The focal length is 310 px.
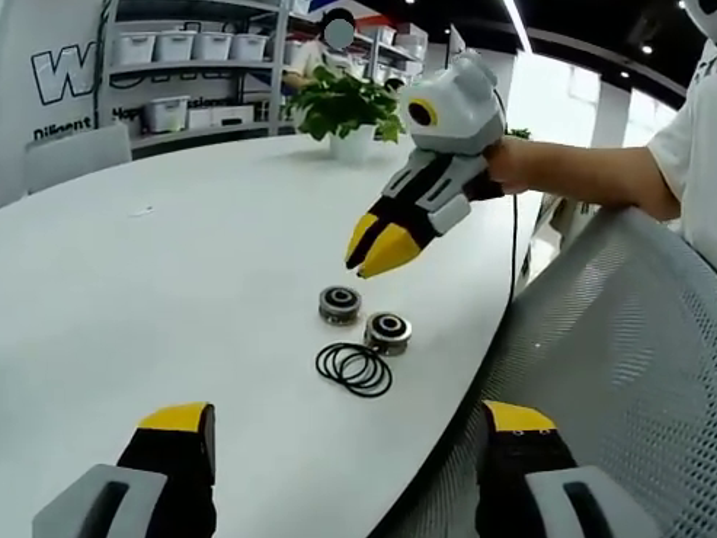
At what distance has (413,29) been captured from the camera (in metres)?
3.695

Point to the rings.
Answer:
(354,368)

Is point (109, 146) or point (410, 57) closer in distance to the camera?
point (109, 146)

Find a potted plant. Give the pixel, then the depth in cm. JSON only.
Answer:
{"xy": [343, 103], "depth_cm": 82.3}

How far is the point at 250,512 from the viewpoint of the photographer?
133 mm

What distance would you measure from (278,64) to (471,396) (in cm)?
276.7

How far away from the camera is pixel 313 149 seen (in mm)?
1094

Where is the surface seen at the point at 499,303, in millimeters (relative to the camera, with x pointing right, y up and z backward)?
(177, -43, -356)

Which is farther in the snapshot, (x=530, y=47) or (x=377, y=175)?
(x=530, y=47)

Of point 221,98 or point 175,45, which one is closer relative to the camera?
point 175,45

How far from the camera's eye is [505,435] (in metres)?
0.080

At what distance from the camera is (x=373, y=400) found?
221 mm

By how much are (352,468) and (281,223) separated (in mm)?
391

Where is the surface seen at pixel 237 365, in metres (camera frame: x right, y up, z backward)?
(-0.100, -0.080, -0.232)

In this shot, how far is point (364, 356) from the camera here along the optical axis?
10.26 inches

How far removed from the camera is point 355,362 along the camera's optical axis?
25.4 cm

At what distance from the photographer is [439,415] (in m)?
0.214

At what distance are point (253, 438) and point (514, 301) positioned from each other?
340 millimetres

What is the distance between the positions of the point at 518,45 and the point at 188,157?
5857mm
